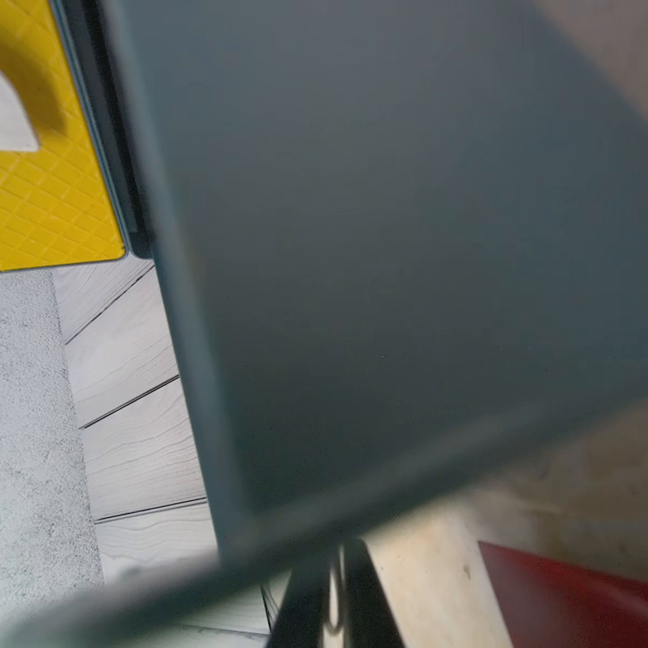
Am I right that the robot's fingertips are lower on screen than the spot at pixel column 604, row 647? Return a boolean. false
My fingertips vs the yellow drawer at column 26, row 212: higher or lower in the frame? lower
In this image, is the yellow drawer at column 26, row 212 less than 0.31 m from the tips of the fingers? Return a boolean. true
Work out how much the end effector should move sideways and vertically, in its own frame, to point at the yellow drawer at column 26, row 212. left: 0.158 m; up: 0.060 m
